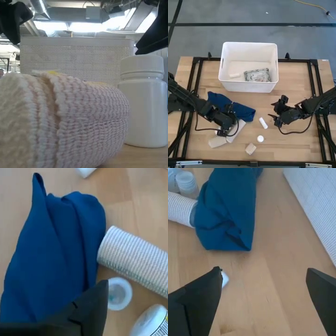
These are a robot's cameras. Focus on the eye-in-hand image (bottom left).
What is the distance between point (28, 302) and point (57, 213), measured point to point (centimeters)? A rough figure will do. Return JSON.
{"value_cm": 9}
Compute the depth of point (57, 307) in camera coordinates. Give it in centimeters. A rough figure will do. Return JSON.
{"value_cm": 16}
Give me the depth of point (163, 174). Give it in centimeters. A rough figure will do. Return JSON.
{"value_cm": 23}
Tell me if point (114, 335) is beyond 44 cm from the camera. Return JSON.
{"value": false}
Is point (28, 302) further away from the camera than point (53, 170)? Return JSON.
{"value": false}
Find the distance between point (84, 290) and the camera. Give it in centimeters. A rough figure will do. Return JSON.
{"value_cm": 18}
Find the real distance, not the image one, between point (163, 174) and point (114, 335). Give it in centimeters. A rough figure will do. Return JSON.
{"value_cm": 22}
